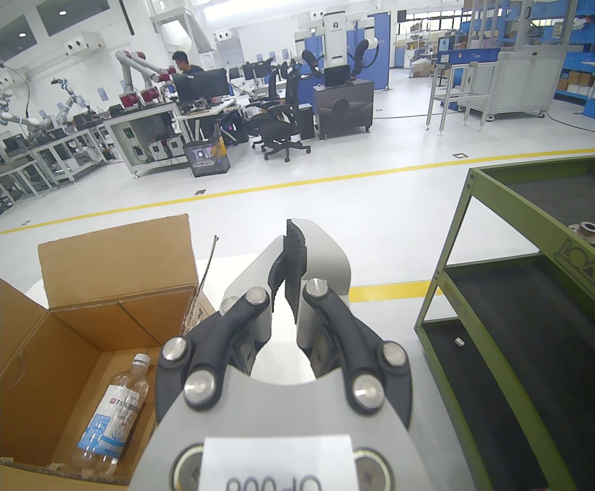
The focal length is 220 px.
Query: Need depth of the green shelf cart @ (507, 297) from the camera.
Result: around 57.1 centimeters
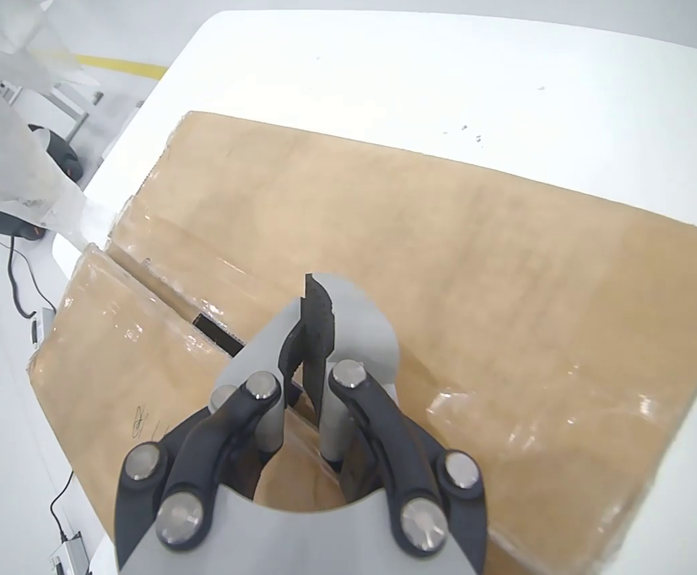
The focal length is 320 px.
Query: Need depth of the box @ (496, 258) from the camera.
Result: around 12.6 centimeters
